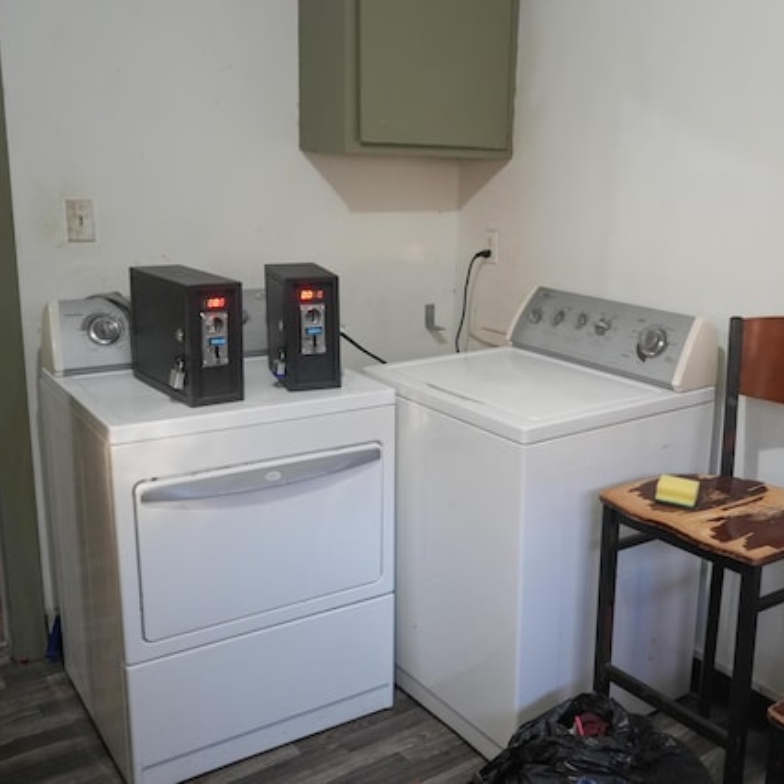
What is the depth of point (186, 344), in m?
1.956
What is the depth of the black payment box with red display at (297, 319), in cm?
210.7
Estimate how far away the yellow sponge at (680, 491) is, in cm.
189.0
